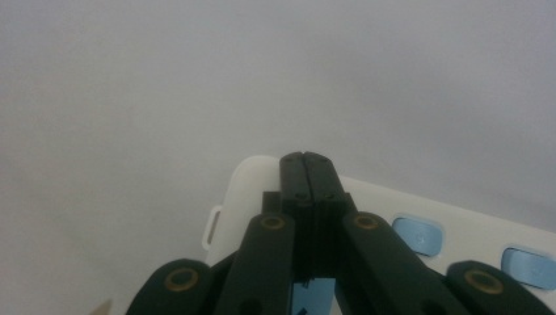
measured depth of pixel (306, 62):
15.6cm
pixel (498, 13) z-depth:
16.0cm
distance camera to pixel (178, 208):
14.1cm
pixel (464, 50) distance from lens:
15.6cm
